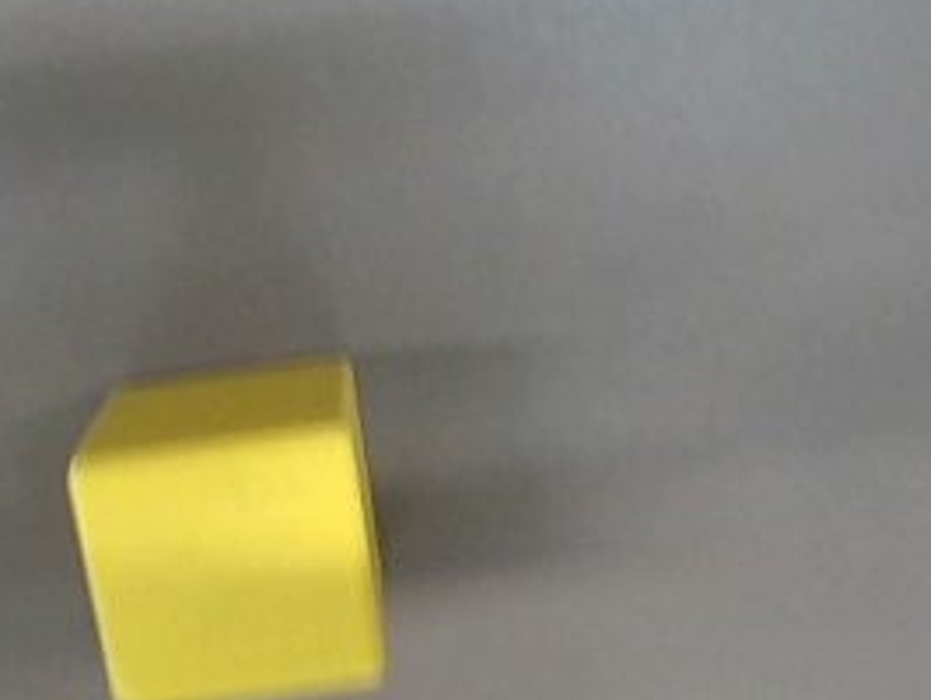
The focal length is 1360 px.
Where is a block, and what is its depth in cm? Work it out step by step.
Pixel: (232, 533)
Endpoints: (81, 561), (375, 518)
Span in the image = √((375 - 81)² + (561 - 518)²) = 297 px
True span ≈ 5.2 cm
Distance = focal length × true span / span in the image = 1360 × 5.2 / 297 = 23.8 cm
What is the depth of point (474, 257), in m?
0.272
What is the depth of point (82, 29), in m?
0.259
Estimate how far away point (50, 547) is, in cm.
28.6
